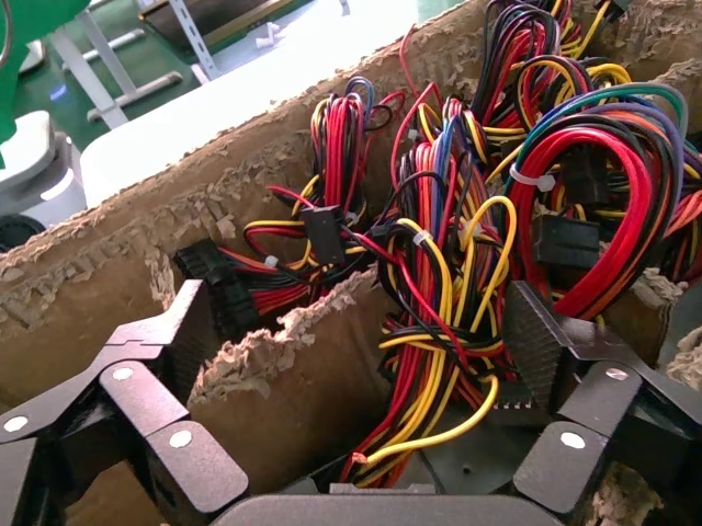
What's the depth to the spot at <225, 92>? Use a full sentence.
The z-distance from the camera to the spot at <225, 92> is 32 inches.
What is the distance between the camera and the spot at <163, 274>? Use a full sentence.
The spot at <163, 274> sits 9 inches from the camera.
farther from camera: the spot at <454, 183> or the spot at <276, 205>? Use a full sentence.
Of the spot at <454, 183> and the spot at <276, 205>, the more distant from the viewpoint is the spot at <276, 205>.
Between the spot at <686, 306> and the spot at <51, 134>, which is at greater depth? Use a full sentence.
Of the spot at <686, 306> and the spot at <51, 134>, the more remote from the camera is the spot at <51, 134>.
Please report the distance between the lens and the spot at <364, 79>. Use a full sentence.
The range from the camera to the spot at <364, 79> is 9 inches.
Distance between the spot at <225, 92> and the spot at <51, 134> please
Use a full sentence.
Going straight from the spot at <225, 92> to the spot at <51, 134> covers 49 inches.
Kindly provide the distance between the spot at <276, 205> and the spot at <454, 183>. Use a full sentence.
The distance from the spot at <276, 205> to the spot at <454, 183> is 4 inches.
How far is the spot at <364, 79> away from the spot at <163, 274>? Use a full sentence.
The distance from the spot at <364, 79> to the spot at <163, 274> is 5 inches.
